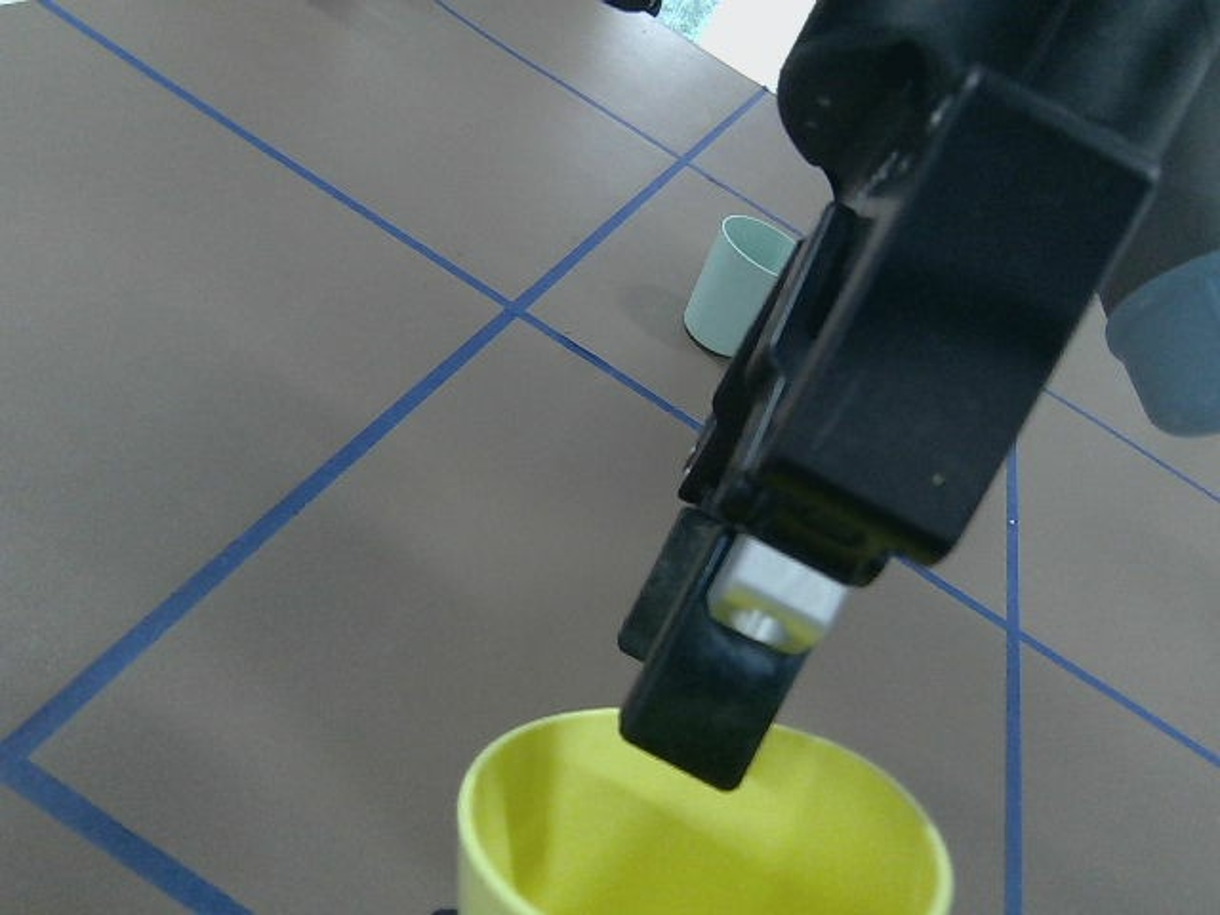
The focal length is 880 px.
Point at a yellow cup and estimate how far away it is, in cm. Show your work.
Position in the image: (578, 824)
Edge pixels: (458, 812), (923, 812)
Apparent span = 923 - 458 = 465 px
Real span ~ 8.0 cm
Depth = focal length * real span / apparent span = 880 * 8.0 / 465 = 15.1 cm
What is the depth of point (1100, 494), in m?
0.80
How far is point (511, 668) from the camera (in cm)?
40.6
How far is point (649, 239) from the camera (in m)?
0.76
